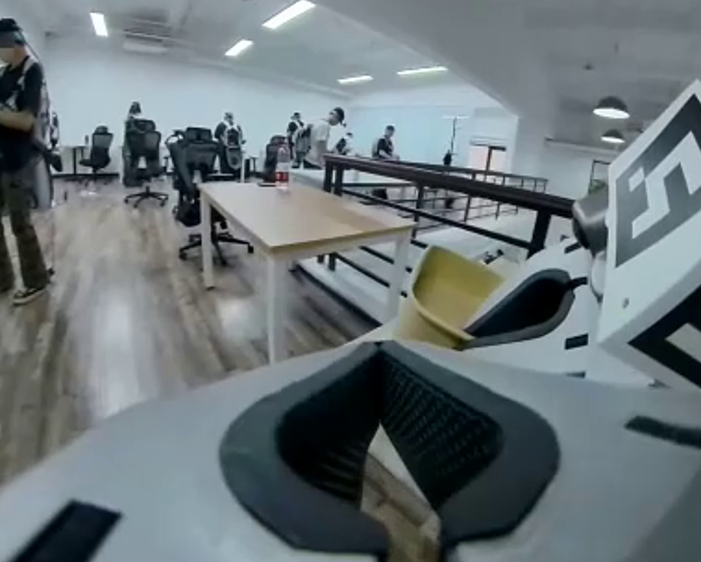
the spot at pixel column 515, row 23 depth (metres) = 2.3
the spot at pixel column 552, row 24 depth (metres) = 2.3
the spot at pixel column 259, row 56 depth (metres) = 4.8
